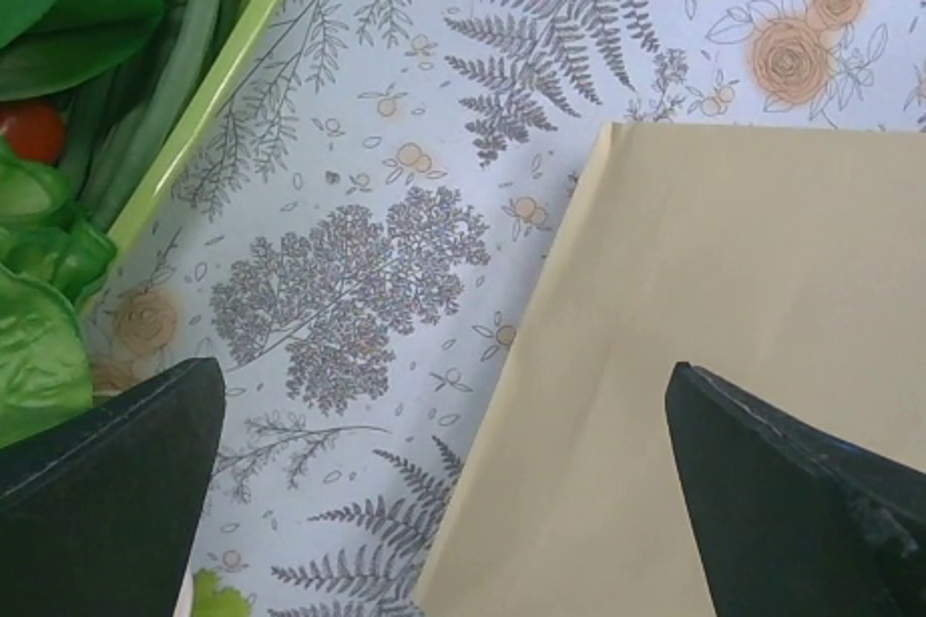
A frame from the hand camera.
Prompt: How far does the paper bag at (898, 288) lie from the point of view of this shot?
Response: Around 18.6 cm.

Prompt: How far should the hand move laterally to line up with the paper bag?
Response: Roughly 10.7 cm right.

